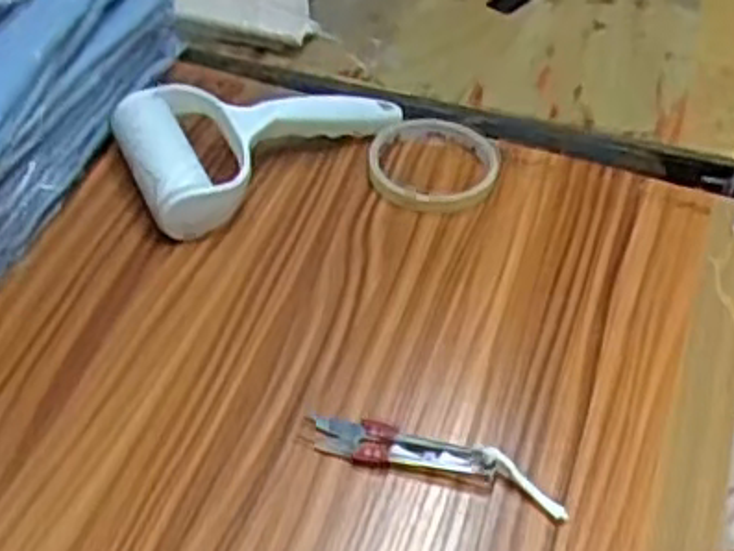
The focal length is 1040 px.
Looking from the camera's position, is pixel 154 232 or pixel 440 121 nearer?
pixel 154 232

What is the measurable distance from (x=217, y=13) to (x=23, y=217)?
0.906ft

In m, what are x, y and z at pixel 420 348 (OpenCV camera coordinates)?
(0.031, 0.042, 0.603)

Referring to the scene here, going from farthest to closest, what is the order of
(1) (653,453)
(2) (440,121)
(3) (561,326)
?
(2) (440,121) → (3) (561,326) → (1) (653,453)

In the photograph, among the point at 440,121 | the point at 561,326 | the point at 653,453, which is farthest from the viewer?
the point at 440,121

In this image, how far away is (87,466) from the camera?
534 mm

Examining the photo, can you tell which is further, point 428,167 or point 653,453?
point 428,167

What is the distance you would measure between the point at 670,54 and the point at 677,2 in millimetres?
82

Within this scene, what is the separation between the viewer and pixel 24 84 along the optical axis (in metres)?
0.57

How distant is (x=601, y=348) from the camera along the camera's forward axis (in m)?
0.61

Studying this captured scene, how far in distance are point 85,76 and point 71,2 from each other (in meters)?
0.05

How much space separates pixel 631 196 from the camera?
0.69 metres

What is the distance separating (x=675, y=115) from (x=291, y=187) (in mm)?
296

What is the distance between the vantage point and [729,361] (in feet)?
2.01

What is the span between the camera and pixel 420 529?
516 mm

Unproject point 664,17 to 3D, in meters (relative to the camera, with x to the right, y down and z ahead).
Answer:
(0.237, -0.205, 0.840)

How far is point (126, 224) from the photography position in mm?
650

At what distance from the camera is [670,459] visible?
0.56 meters

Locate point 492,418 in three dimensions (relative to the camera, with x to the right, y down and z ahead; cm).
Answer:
(6.8, 7.8, 57.0)

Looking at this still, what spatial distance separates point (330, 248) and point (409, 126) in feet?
0.41

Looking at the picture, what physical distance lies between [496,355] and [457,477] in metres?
0.09

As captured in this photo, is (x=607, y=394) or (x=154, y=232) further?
(x=154, y=232)

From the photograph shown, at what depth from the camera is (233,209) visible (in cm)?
64.5
